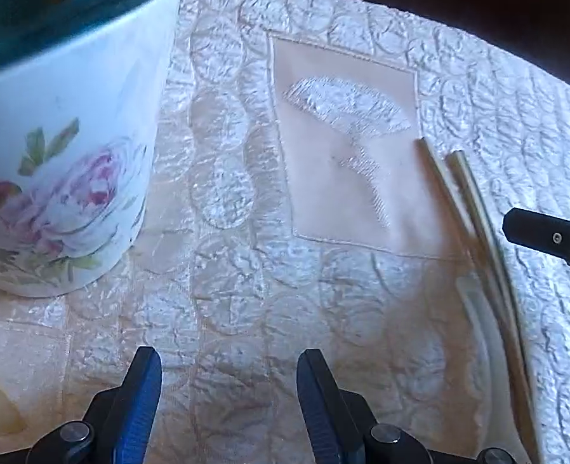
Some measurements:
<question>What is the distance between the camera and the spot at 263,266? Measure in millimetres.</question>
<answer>177 millimetres</answer>
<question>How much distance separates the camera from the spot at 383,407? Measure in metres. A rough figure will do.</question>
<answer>0.15 metres</answer>
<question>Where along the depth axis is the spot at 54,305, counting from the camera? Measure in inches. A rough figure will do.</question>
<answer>6 inches</answer>
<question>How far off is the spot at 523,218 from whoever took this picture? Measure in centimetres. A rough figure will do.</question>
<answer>19 centimetres</answer>
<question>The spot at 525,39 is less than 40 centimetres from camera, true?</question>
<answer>No</answer>
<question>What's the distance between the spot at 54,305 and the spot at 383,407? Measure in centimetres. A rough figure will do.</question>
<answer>15 centimetres</answer>
